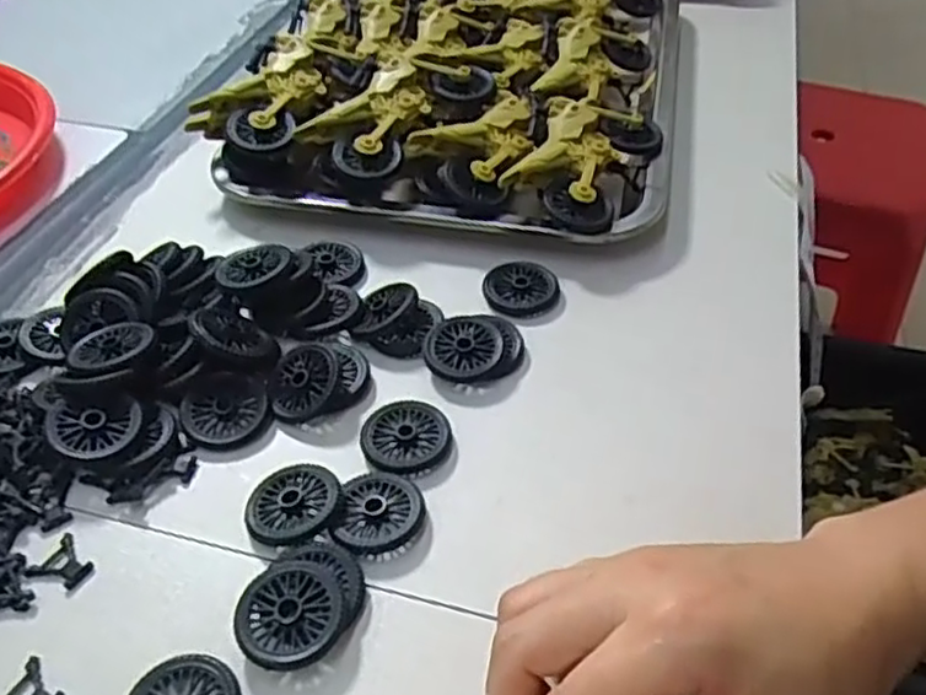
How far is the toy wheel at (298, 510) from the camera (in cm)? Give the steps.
Opposite edges: (245, 505), (339, 505)
True size: about 3.7 cm
Apparent size = 339 - 245 = 94 px
Focal length: about 810 px
Distance = focal length * true size / apparent size = 810 * 3.7 / 94 = 31.9 cm
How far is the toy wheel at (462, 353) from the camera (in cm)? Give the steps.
Opposite edges: (422, 349), (503, 349)
True size: about 3.8 cm
Apparent size = 503 - 422 = 81 px
Distance = focal length * true size / apparent size = 810 * 3.8 / 81 = 38.0 cm
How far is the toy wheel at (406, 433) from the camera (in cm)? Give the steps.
Opposite edges: (359, 437), (453, 437)
True size: about 4.0 cm
Apparent size = 453 - 359 = 94 px
Distance = focal length * true size / apparent size = 810 * 4.0 / 94 = 34.5 cm
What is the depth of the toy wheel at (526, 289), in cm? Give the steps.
Opposite edges: (482, 289), (560, 289)
True size: about 4.0 cm
Apparent size = 560 - 482 = 78 px
Distance = focal length * true size / apparent size = 810 * 4.0 / 78 = 41.5 cm
